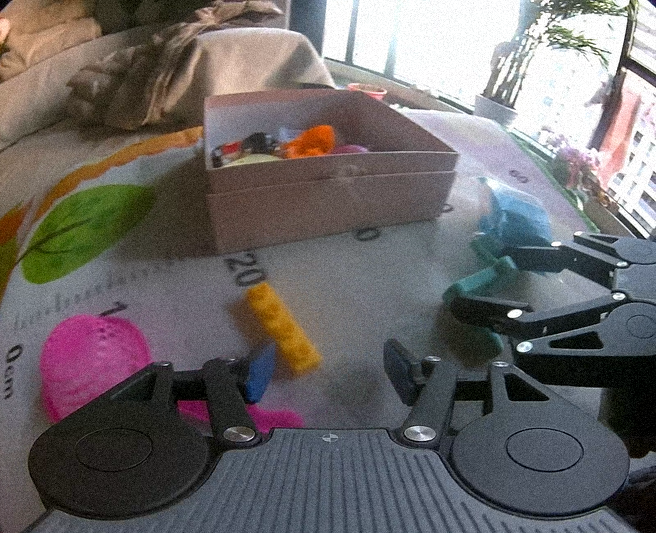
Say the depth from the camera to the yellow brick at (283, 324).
170 millimeters
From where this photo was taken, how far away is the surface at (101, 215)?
234 millimeters
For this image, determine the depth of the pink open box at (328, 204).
216 millimeters
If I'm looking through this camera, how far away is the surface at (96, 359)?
114 millimeters
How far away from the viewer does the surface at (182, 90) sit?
495 millimeters
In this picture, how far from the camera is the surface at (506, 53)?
1288 millimeters
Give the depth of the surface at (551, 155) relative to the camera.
1322 millimeters
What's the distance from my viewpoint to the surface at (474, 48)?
1782 millimeters
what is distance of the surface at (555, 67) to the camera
1309 millimeters
